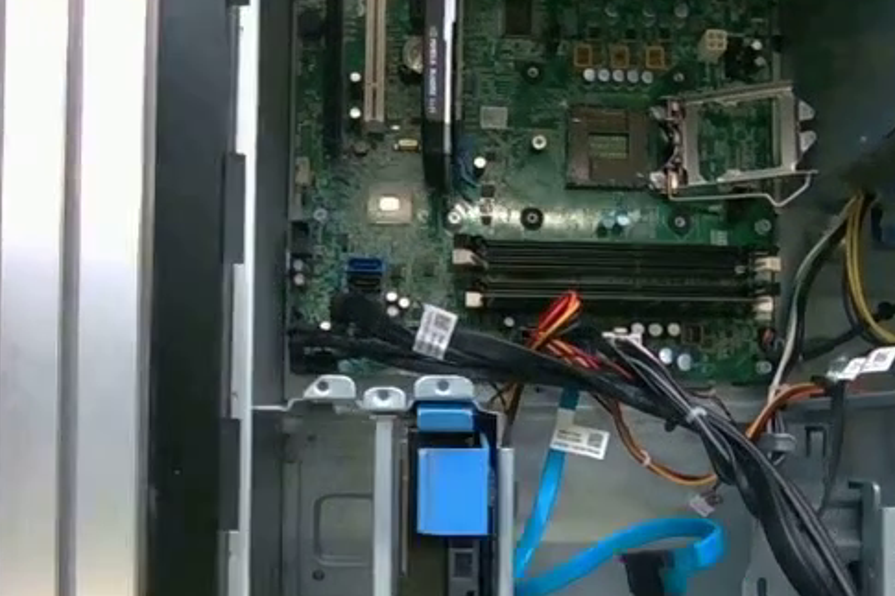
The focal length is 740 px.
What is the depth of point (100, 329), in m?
0.380
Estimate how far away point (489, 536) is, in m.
0.233
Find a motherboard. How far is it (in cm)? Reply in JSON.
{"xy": [526, 131], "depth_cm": 37.4}
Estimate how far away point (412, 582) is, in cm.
22.8
